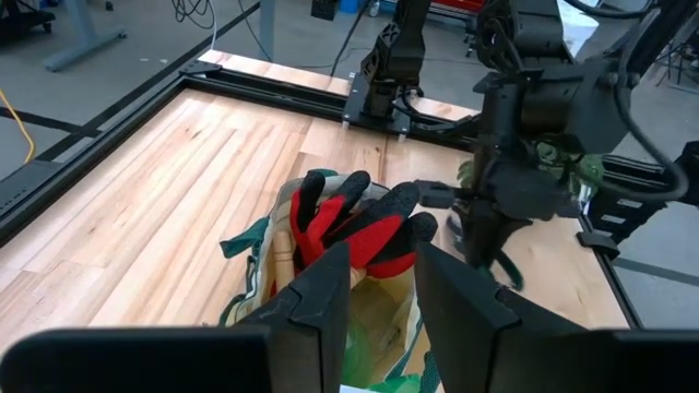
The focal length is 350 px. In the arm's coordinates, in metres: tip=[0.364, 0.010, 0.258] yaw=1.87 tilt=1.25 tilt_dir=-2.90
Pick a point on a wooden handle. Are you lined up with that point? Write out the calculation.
Wooden handle: at (285, 245)
Where the gripper would land, going straight down: below the image
Gap right in the image ≈ -0.039 m
Gap up in the image ≈ 0.107 m
Image right, in the arm's axes = (cos(yaw), sin(yaw)) = (cos(1.87), sin(1.87)) = (-0.295, 0.956)
Image up, in the arm's axes = (-sin(yaw), cos(yaw)) = (-0.956, -0.295)
Move = gap right × image right + gap up × image up = -0.039 × (-0.295, 0.956) + 0.107 × (-0.956, -0.295) = (-0.091, -0.069) m
Target = tip + move = (0.364, 0.010) + (-0.091, -0.069) = (0.273, -0.059) m
Distance to move = √((-0.091)² + (-0.069)²) = 0.114 m
Lined up (within 0.02 m)? 0.114 ≥ 0.02, so no
